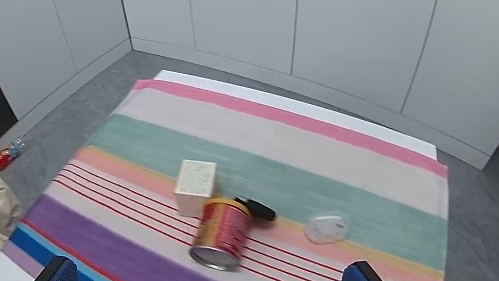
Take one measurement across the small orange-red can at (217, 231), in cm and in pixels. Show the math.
Actual size ≈ 5.0 cm
Edge pixels: (199, 226), (245, 240)
Apparent size = √((245 - 199)² + (240 - 226)²) = 48 px
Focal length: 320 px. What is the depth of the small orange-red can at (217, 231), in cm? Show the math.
Depth = focal length × actual size / apparent size = 320 × 5.0 / 48 = 33.3 cm
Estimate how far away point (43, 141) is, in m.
1.22
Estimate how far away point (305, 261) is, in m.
0.35
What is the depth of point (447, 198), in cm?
37.6
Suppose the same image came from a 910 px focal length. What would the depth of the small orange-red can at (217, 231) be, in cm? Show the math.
Depth = focal length × actual size / apparent size = 910 × 5.0 / 48 = 94.8 cm
